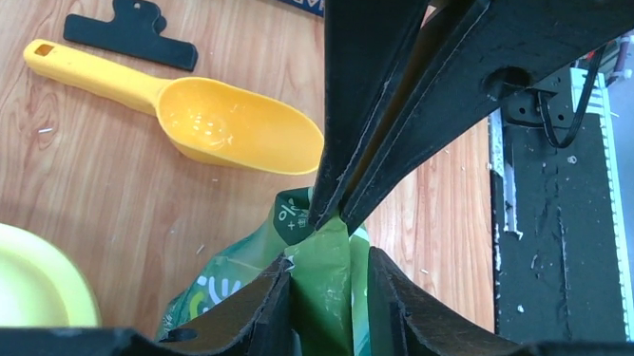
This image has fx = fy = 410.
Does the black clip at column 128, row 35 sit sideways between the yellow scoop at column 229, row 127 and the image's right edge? no
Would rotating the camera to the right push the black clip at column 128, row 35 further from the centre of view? yes
